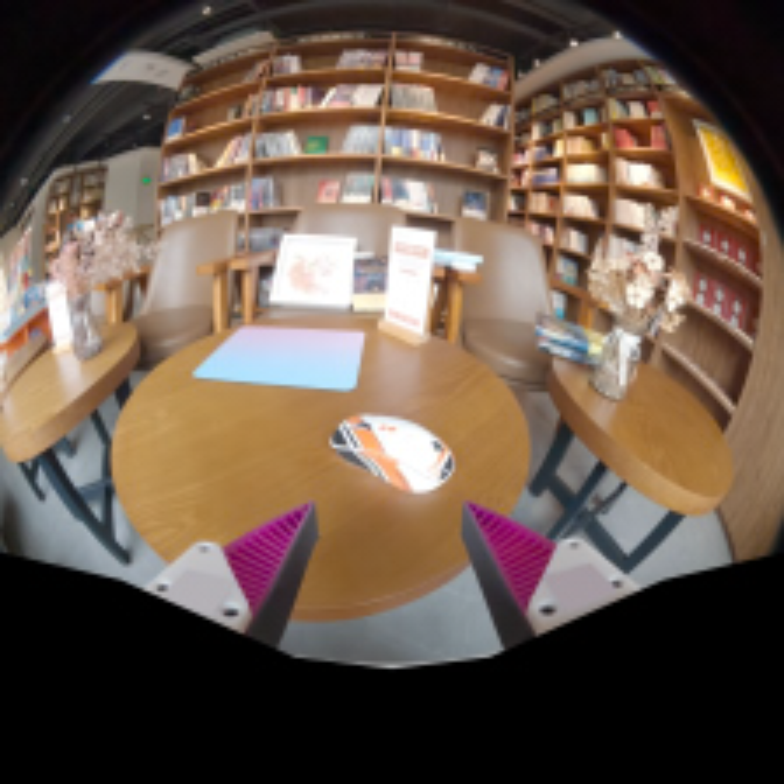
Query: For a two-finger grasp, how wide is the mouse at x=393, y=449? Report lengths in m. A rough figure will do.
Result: around 0.07 m
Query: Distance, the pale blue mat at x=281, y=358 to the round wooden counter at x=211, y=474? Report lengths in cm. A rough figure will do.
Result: around 25 cm
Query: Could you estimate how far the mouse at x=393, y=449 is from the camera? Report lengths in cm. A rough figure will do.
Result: around 28 cm
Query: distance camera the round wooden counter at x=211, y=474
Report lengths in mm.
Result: around 259 mm
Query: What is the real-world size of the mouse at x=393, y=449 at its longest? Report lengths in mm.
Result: around 120 mm
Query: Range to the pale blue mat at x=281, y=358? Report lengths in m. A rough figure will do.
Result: around 0.47 m
